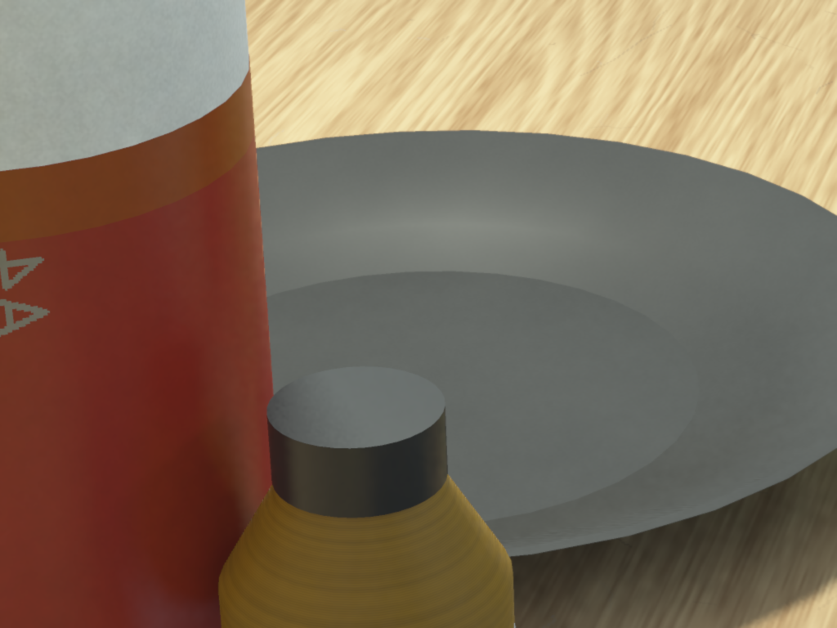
Operator: which one is more distant the spot at [807, 175] or the spot at [587, 509]
Robot: spot at [807, 175]
Operator: which one is more distant the spot at [682, 477] or the spot at [699, 188]
Robot: spot at [699, 188]
Operator: What is the distance between the camera and the spot at [796, 169], in centimetres?
Robot: 83.6
Operator: i need the depth for the spot at [788, 89]
Report lengths in centimetres.
Robot: 89.6
Operator: How far is the spot at [306, 181] from where the picture was taken, in centimetres?
Robot: 79.5
Operator: Judging from the image, how far is the spot at [587, 509] from the spot at [807, 175], in centimetres?
Robot: 22.4
